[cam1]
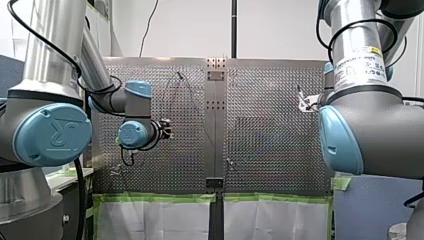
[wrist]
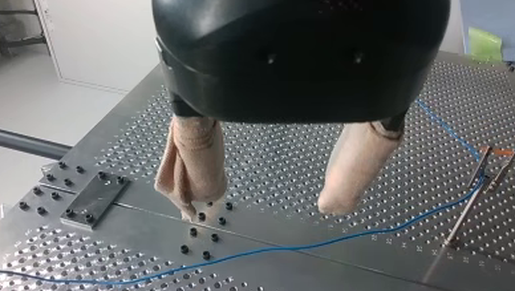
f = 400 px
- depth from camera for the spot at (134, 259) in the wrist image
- 50.2 cm
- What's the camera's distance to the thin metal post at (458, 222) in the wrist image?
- 53.1 cm
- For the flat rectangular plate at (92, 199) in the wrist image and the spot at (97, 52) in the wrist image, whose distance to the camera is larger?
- the spot at (97, 52) in the wrist image
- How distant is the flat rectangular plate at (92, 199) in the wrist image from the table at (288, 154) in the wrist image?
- 31.7 cm
